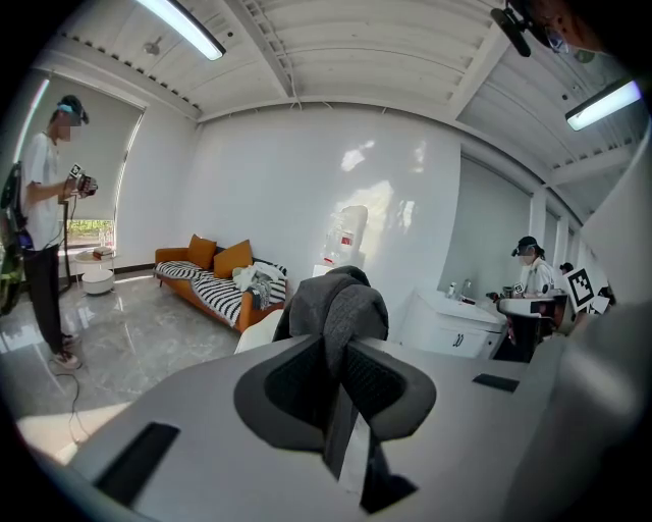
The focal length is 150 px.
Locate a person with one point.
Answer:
(45, 223)

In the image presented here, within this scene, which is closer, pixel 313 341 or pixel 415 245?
pixel 313 341

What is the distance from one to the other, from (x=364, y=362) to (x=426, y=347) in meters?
1.420

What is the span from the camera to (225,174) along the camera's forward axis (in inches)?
66.82

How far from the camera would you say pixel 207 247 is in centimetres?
164.9

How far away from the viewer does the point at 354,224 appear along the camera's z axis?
1.294 m

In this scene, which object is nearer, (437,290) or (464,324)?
(464,324)

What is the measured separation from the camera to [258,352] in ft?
0.265

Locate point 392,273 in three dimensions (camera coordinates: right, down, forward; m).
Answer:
(0.663, 0.129, 1.495)

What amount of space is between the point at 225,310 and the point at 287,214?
112.3 centimetres

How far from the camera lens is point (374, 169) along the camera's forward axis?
4.612 ft

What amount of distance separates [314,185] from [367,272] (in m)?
1.075

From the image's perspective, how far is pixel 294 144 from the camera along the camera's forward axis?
1.511 m

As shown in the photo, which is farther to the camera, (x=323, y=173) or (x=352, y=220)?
(x=323, y=173)

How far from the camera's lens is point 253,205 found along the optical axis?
5.485 ft

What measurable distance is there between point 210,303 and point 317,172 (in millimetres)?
1636

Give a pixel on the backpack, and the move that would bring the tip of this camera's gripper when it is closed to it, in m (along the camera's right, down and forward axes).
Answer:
(337, 300), offset (0.000, -0.024, 0.003)

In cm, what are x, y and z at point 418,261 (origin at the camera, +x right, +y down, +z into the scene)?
(92.2, 0.4, 143.6)

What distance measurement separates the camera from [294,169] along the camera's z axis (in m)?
1.546
